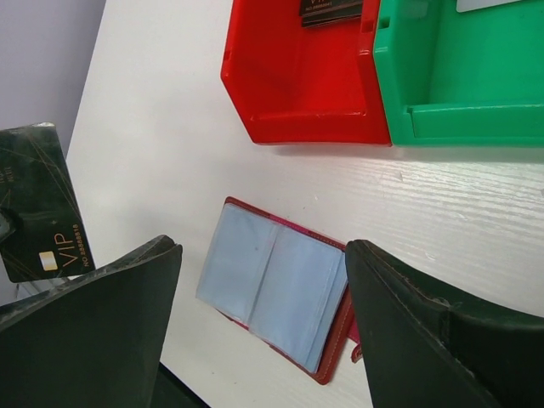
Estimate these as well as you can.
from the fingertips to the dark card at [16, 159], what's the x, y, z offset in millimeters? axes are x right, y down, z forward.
(-131, -41, 44)
